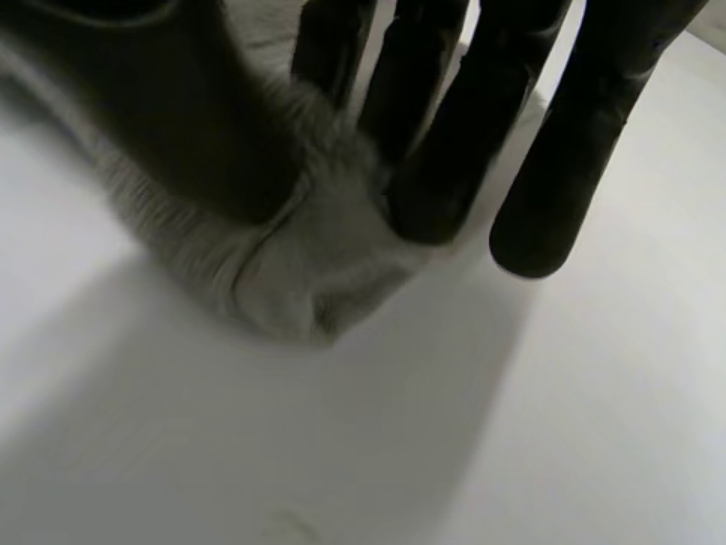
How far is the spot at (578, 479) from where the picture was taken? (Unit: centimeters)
Approximately 14.2 centimeters.
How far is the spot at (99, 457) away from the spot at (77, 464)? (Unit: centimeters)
Approximately 0.4 centimeters.
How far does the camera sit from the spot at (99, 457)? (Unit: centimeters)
Approximately 10.3 centimeters.
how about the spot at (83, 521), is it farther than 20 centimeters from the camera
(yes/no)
No.
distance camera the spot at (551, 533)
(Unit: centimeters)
Approximately 13.1 centimeters.
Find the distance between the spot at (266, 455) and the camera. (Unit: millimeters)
Approximately 114 millimeters.
